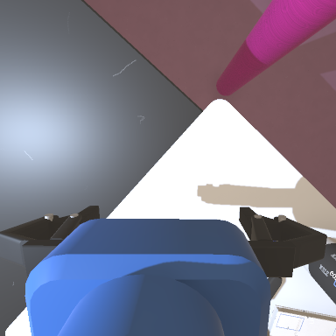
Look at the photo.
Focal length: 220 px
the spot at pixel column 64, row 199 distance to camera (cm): 25.4
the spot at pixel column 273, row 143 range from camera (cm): 96.2
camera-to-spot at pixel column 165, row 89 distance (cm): 22.3
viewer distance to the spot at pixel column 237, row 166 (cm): 22.9
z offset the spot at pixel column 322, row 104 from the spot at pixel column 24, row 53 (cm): 68.5
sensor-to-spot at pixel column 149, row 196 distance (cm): 24.3
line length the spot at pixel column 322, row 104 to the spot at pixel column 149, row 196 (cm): 103.4
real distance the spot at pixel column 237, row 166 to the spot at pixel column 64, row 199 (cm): 19.5
